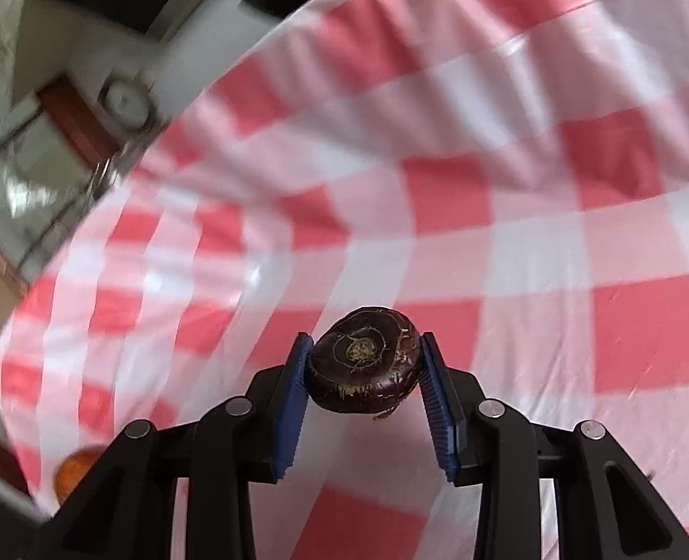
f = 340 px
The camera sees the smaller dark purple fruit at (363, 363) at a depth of 0.11 meters.
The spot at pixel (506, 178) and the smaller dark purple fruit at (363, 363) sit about 0.15 meters from each other.
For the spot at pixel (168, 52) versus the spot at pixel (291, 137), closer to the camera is the spot at pixel (291, 137).
